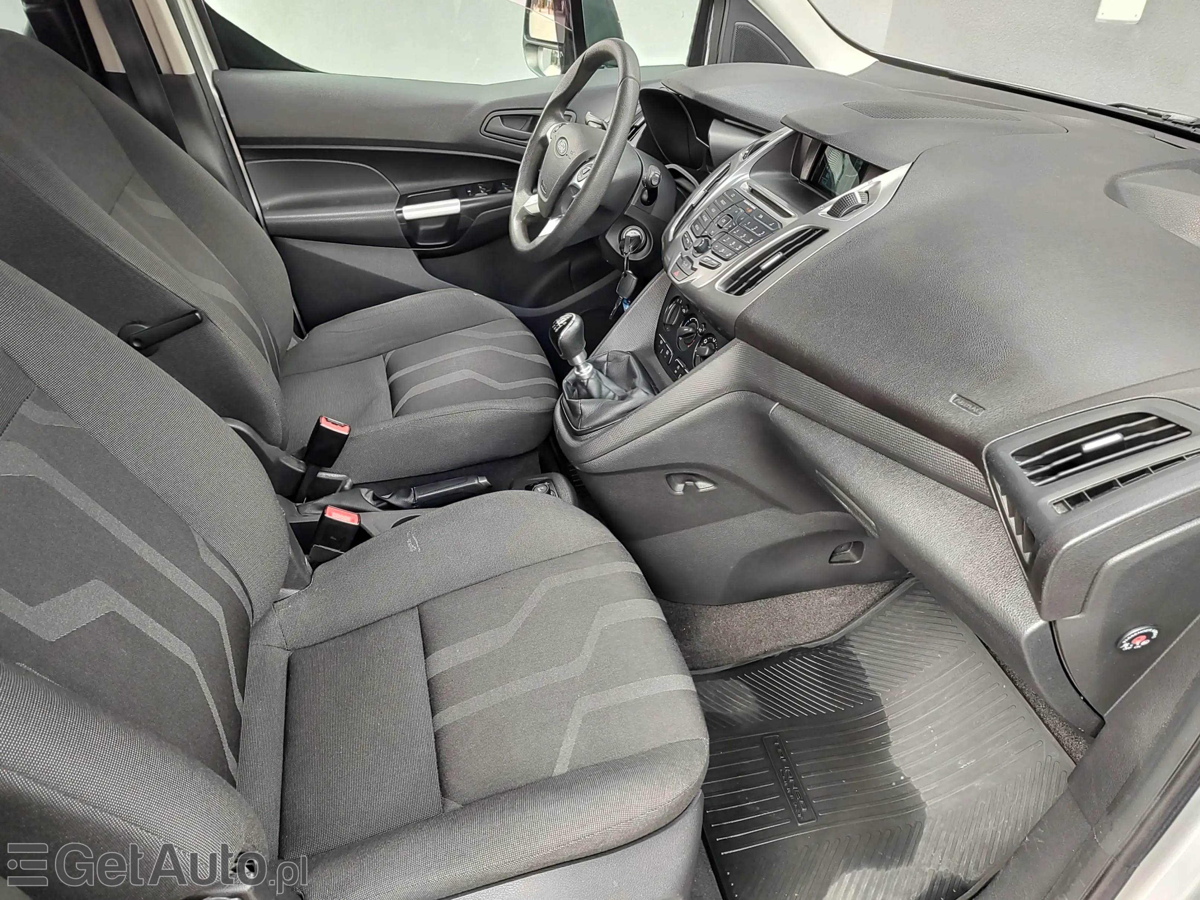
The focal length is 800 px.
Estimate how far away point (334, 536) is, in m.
1.002
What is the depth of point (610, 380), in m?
1.056
